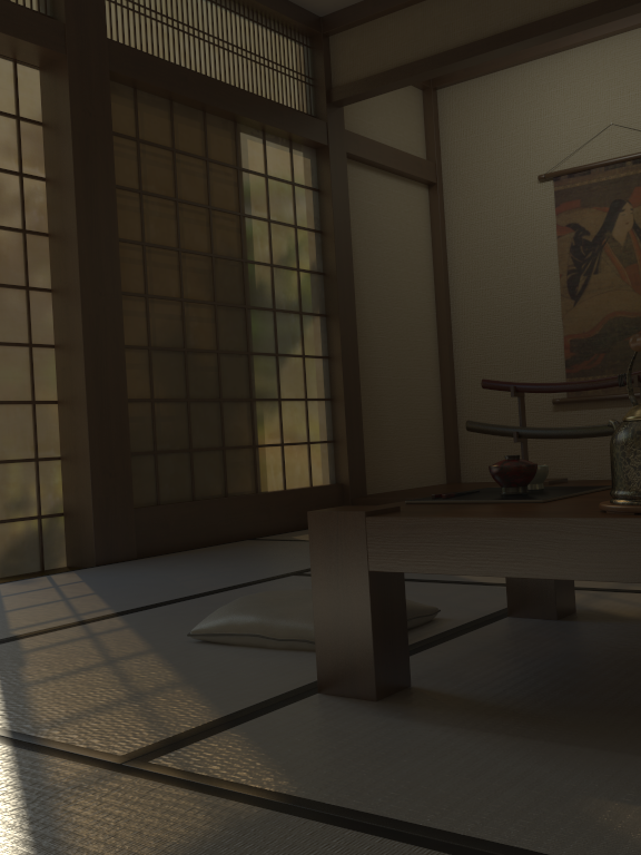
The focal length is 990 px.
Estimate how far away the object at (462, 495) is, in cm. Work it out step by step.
Edge pixels: (441, 497), (479, 492)
Real size ≈ 8.5 cm
Size in the image = √((479 − 441)² + (497 − 492)²) = 38 px
Depth = focal length × real size / size in the image = 990 × 8.5 / 38 = 221.4 cm
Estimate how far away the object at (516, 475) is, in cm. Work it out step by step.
Edge pixels: (488, 469), (537, 469)
Real size ≈ 10.3 cm
Size in the image = 537 − 488 = 49 px
Depth = focal length × real size / size in the image = 990 × 10.3 / 49 = 208.1 cm
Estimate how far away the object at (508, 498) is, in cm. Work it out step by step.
Edge pixels: (420, 498), (595, 492)
Real size ≈ 38.1 cm
Size in the image = √((595 − 420)² + (498 − 492)²) = 175 px
Depth = focal length × real size / size in the image = 990 × 38.1 / 175 = 215.5 cm
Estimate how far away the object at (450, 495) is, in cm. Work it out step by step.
Edge pixels: (432, 497), (474, 492)
Real size ≈ 9.4 cm
Size in the image = √((474 − 432)² + (497 − 492)²) = 42 px
Depth = focal length × real size / size in the image = 990 × 9.4 / 42 = 221.6 cm
